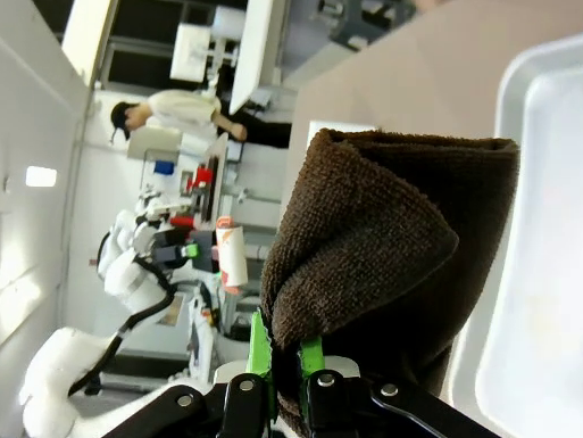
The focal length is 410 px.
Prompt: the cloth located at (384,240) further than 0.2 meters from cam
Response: no

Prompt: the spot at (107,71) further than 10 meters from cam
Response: no

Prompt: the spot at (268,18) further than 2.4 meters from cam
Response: no

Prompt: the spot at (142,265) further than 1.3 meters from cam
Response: no

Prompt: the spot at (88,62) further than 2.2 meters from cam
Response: yes

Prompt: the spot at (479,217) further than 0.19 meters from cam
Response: no

